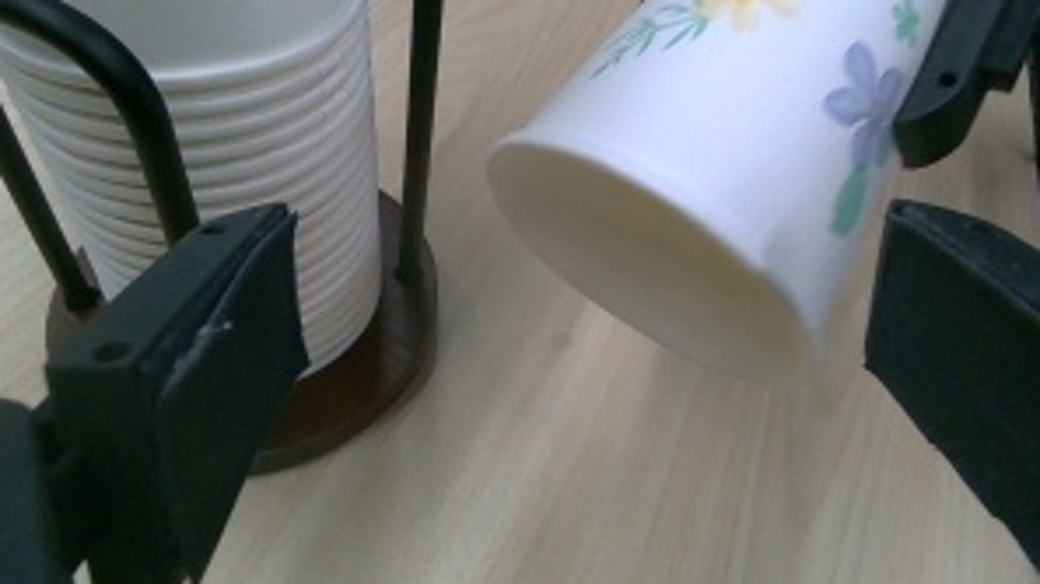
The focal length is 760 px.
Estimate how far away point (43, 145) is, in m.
0.15
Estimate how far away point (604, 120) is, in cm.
11.7
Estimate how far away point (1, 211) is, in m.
0.24
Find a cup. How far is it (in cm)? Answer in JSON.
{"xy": [688, 176], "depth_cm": 10.9}
